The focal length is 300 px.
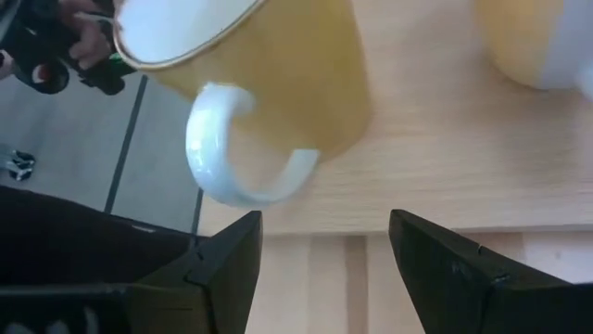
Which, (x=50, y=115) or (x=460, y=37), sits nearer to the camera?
(x=460, y=37)

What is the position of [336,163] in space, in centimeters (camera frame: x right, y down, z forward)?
(2.4, -0.3, 18.8)

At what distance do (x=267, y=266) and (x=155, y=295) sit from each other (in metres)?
0.20

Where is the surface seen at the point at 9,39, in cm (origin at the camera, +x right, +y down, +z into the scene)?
(-23.9, -10.7, 24.8)

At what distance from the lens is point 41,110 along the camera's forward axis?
2551 millimetres

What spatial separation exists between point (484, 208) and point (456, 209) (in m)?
0.01

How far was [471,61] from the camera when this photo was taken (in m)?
0.17

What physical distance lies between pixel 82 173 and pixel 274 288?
7.355 ft

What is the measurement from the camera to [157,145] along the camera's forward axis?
1715mm

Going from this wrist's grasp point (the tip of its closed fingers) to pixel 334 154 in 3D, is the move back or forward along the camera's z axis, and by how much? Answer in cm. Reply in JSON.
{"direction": "forward", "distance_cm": 7.4}

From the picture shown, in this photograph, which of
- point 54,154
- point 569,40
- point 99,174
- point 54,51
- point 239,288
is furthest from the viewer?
point 54,154

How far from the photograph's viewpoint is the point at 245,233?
8.4 cm

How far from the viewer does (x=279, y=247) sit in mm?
234

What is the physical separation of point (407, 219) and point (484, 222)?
0.07 m

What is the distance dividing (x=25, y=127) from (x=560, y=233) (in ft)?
11.45

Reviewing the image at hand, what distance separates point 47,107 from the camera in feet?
8.25

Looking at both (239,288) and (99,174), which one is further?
(99,174)

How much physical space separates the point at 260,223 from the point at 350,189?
0.09 metres

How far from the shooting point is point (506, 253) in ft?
0.56

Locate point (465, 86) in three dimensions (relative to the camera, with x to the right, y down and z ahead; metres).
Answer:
(0.094, -0.046, 0.167)

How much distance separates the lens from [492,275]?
0.197 ft

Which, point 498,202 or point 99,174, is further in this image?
point 99,174

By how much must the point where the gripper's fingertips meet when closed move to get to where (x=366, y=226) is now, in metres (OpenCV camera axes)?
(0.027, 0.013, 0.055)

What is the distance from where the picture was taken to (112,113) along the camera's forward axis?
203.5cm

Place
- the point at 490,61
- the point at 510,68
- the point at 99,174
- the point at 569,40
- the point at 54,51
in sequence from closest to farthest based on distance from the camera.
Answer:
1. the point at 569,40
2. the point at 510,68
3. the point at 490,61
4. the point at 54,51
5. the point at 99,174

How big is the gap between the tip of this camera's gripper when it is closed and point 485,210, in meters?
0.09

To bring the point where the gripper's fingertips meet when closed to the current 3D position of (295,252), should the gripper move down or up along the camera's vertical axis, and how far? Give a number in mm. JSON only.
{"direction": "down", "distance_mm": 45}
